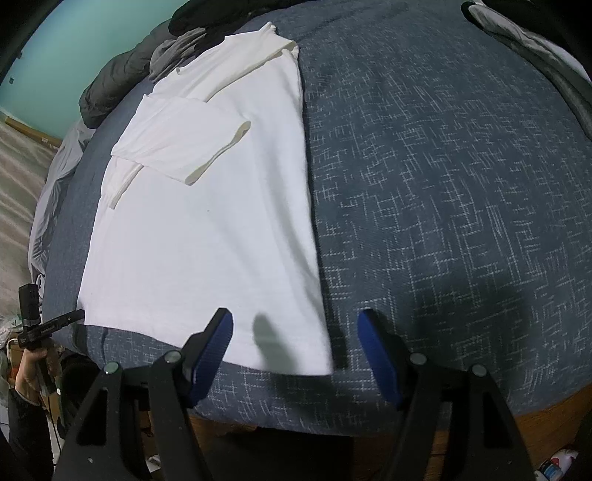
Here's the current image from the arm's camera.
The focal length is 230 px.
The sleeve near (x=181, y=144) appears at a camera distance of 26.4 centimeters.
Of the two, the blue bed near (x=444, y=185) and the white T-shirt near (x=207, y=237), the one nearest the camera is the blue bed.
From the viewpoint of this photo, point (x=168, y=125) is 30.2 centimeters away.
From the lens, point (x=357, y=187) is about 15.2 centimeters away.
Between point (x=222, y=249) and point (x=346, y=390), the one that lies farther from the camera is point (x=222, y=249).
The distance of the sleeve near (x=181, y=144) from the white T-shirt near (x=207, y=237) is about 17.6 centimeters.
